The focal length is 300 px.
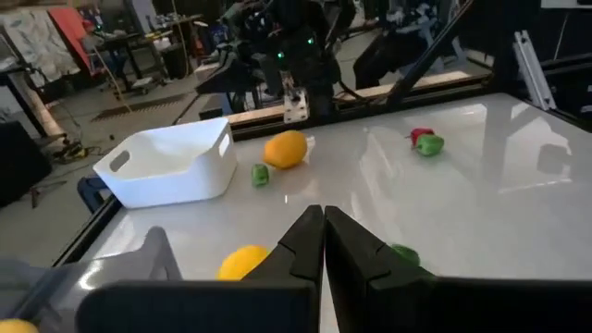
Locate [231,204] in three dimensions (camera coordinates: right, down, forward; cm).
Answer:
(-9.7, 5.2, 43.9)

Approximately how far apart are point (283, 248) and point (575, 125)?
0.568 m

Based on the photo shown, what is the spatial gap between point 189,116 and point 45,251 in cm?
197.2

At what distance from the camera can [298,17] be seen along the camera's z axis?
1.487ft

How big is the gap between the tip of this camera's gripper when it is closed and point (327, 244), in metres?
0.022

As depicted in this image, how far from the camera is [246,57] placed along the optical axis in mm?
441

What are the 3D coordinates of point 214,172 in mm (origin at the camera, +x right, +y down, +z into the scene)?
(-124, 5, 444)

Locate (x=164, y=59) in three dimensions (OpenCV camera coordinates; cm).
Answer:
(-200.6, -164.1, 446.1)

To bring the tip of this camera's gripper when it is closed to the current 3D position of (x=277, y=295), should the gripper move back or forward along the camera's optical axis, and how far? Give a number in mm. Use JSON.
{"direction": "back", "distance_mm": 75}

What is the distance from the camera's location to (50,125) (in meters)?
3.320

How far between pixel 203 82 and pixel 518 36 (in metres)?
0.552

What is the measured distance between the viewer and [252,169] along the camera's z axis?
467mm

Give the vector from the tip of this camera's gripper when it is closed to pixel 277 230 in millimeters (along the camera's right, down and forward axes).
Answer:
(-36, 57, 263)

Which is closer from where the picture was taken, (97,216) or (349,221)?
(349,221)

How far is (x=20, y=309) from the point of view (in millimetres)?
307

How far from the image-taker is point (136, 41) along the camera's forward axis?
167.06 inches

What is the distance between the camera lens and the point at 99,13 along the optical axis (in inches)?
154.20

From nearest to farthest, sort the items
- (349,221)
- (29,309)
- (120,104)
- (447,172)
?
(349,221) → (29,309) → (447,172) → (120,104)

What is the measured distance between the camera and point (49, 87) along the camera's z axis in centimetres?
360.3

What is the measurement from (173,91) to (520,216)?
192.17 inches

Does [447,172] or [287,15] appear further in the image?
[287,15]

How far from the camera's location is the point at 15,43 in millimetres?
3246

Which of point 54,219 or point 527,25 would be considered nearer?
point 527,25

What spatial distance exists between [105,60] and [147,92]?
2.465 ft

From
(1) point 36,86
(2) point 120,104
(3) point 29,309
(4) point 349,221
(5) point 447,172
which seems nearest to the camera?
(4) point 349,221

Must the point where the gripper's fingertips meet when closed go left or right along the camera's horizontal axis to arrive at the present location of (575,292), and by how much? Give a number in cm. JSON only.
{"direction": "right", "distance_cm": 2.3}

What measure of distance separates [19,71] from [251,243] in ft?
13.476
